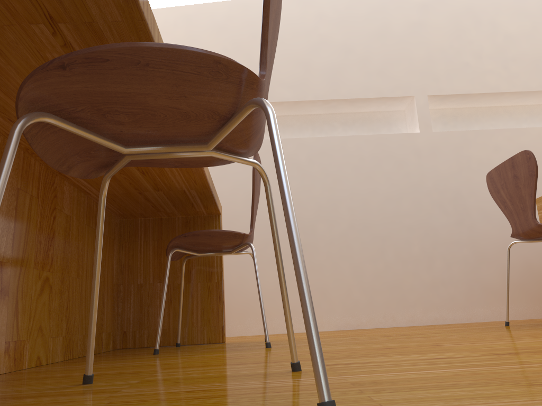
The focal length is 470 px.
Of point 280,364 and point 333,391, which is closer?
point 333,391

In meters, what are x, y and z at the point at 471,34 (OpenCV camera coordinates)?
(1.38, -1.16, 3.23)

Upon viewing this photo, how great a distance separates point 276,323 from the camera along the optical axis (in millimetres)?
2740

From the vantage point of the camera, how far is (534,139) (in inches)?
120

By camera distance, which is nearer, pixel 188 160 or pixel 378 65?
pixel 188 160

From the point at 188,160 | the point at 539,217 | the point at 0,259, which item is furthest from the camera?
the point at 539,217

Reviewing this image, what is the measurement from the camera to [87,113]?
1.97 ft

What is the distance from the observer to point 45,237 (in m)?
1.35

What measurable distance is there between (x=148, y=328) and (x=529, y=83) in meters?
2.86

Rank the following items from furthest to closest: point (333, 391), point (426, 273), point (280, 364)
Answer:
point (426, 273) → point (280, 364) → point (333, 391)

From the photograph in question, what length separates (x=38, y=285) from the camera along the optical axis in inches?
51.0

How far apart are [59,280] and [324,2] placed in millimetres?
2660

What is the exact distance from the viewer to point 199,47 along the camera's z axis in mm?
3163

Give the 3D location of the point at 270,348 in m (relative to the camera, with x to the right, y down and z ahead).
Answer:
(0.00, 0.46, 1.49)

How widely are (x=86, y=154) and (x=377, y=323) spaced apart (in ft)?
7.75

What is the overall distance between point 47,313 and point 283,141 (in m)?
1.96

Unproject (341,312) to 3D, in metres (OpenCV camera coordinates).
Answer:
(0.42, 0.65, 2.76)

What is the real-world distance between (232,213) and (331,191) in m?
0.63

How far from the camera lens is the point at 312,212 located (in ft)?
9.53

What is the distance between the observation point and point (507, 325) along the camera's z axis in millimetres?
2058

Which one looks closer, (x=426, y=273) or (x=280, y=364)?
(x=280, y=364)

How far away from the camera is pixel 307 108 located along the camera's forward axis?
10.5 ft

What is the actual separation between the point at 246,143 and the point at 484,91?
2872 mm
